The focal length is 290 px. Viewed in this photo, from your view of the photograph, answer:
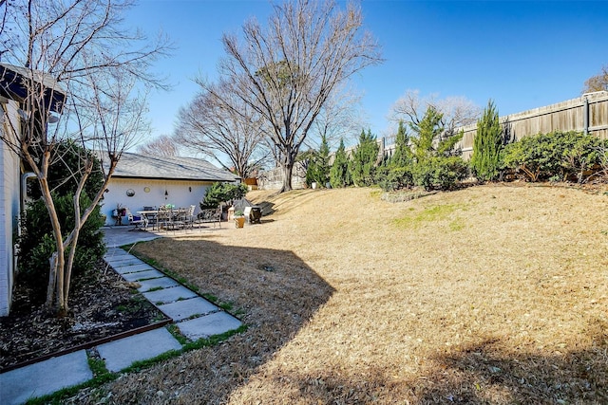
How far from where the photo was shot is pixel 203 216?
44.6 feet

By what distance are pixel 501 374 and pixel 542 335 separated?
89 cm

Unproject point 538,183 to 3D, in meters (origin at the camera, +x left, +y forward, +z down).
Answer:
(-6.18, 7.58, -0.50)

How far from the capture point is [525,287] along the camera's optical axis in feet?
12.4

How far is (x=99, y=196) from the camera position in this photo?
3.22 m

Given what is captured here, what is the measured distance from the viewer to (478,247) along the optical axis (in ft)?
18.0

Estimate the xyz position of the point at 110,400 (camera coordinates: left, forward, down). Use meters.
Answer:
(1.34, 1.99, 1.37)

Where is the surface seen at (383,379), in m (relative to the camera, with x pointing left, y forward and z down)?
(-0.62, 2.23, 1.38)

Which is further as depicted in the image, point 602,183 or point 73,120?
point 602,183

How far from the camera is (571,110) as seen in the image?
24.5 feet

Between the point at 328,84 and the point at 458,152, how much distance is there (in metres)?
7.95

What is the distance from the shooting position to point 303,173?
21859mm

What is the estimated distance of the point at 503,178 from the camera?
8.59 m

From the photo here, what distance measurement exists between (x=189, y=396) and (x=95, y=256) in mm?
3242

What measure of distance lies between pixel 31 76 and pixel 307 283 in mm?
4080

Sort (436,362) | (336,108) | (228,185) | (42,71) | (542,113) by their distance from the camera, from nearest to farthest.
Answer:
(436,362) → (42,71) → (542,113) → (228,185) → (336,108)

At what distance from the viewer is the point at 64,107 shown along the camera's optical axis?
321 centimetres

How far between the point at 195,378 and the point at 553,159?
29.4 ft

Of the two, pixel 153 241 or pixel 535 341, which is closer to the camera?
pixel 535 341

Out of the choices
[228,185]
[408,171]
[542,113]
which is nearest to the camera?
[542,113]

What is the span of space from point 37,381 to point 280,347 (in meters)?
1.87

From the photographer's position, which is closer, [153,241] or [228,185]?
[153,241]

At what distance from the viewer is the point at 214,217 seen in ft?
46.4
